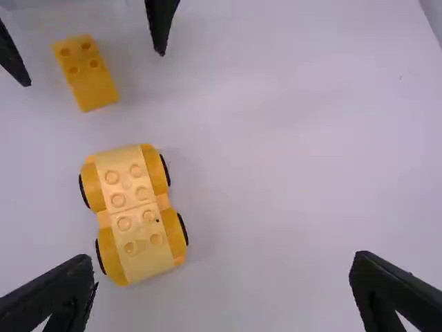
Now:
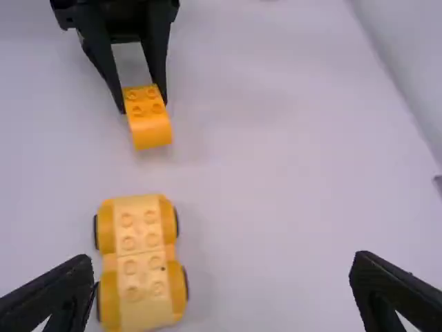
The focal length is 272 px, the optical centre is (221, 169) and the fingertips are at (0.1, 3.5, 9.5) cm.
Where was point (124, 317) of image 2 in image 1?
[126, 270]
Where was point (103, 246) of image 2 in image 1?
[93, 205]
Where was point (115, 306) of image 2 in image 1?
[116, 260]
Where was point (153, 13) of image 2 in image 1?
out of view
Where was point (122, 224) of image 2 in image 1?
[108, 182]
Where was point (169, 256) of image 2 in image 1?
[162, 207]
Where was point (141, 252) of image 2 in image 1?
[132, 207]
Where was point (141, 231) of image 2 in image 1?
[130, 186]
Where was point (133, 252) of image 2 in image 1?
[125, 208]
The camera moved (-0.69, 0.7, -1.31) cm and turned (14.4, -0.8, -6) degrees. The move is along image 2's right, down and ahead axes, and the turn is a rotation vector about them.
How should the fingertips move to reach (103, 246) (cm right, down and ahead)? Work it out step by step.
In image 1: (93, 205)
Lens distortion: small
Without the rotation = (93, 205) rotated by (-14.4, 0.8, 6) degrees = (83, 263)
Disparity in x = 83 − 103 = -20 px
Pixels from centre = 83 − 221 = -138 px
Depth = (focal length × move right − pixels from centre × move ahead) ÷ disparity = (272 × (-0.69) − (-138) × (-1.31)) ÷ (-20) = (-187.68 − 180.78) ÷ (-20) = -368.46 ÷ (-20) = 18.4 cm
Right of the camera = (x − centre x) × depth ÷ focal length = (103 − 221) × 18.4 ÷ 272 = -8.0 cm
Down from the camera = (y − centre y) × depth ÷ focal length = (246 − 169) × 18.4 ÷ 272 = 5.2 cm
From the fingertips = (right, down, depth) − fingertips = (-8.0, 5.2, 18.4) − (0.1, 3.5, 9.5) = (-8.1, 1.7, 8.9) cm
Would the fingertips close on that exact spot? no
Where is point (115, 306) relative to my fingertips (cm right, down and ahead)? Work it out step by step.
In image 1: (116, 260)
Lens distortion: small
Without the rotation = (116, 260) rotated by (-14.4, 0.8, 6) degrees = (94, 330)
Disparity in y = 330 − 306 = 24 px
Pixels from centre = 330 − 169 = 161 px
Depth = (focal length × move down − pixels from centre × move ahead) ÷ disparity = (272 × 0.7 − 161 × (-1.31)) ÷ 24 = (190.4 − (-210.91)) ÷ 24 = 401.31 ÷ 24 = 16.7 cm
Right of the camera = (x − centre x) × depth ÷ focal length = (115 − 221) × 16.7 ÷ 272 = -6.5 cm
Down from the camera = (y − centre y) × depth ÷ focal length = (306 − 169) × 16.7 ÷ 272 = 8.4 cm
From the fingertips = (right, down, depth) − fingertips = (-6.5, 8.4, 16.7) − (0.1, 3.5, 9.5) = (-6.6, 4.9, 7.2) cm
Would the fingertips close on that exact spot? no
